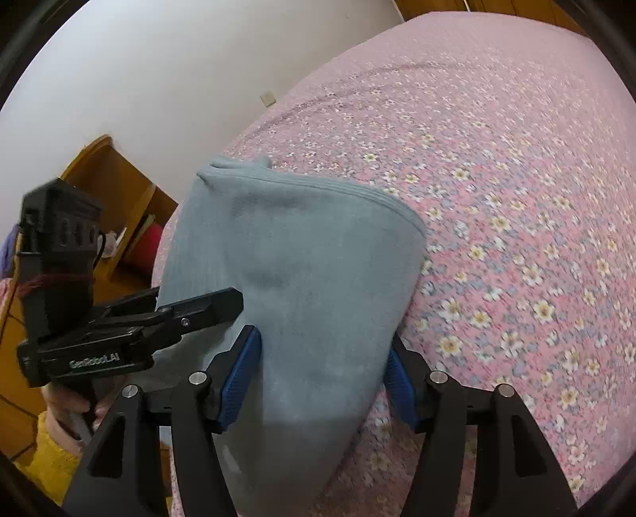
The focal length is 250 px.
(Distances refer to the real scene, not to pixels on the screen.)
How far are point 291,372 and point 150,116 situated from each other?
4.815 ft

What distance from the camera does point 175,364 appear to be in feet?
0.45

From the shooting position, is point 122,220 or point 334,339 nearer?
point 334,339

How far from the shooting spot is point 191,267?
0.15m

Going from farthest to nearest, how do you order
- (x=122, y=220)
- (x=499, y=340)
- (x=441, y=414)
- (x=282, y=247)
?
(x=122, y=220) → (x=282, y=247) → (x=499, y=340) → (x=441, y=414)

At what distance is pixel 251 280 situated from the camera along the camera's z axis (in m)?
0.13

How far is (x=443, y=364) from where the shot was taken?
9.2cm

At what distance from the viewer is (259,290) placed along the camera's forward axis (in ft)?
0.41

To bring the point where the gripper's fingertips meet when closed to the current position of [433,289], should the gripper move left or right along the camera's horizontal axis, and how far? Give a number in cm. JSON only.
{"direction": "right", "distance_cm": 5.8}

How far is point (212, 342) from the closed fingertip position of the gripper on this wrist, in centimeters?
6.5

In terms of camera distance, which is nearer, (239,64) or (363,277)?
(363,277)

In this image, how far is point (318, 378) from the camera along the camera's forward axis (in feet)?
0.32

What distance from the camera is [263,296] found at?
123 mm

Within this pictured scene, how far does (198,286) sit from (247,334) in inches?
2.41

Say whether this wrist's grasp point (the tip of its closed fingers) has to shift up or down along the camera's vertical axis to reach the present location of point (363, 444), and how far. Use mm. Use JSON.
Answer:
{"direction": "down", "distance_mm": 49}

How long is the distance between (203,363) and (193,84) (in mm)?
1506

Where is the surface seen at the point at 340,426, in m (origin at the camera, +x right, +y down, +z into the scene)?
(0.011, 0.072, 0.090)

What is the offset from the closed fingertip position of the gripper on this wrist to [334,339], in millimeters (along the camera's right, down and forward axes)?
(6, -5, -29)

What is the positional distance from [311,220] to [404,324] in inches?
2.72

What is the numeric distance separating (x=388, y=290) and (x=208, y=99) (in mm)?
1517

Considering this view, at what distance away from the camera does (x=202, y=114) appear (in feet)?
3.59

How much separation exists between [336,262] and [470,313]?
2.71 inches

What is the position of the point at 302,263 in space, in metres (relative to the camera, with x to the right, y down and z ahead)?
(-0.007, 0.000, 0.115)

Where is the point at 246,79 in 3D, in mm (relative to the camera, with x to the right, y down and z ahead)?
(-430, -1141, 1145)

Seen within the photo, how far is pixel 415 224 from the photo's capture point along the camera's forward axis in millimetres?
108

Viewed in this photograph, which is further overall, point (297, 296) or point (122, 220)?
point (122, 220)

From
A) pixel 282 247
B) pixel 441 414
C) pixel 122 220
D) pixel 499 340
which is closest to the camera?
pixel 441 414
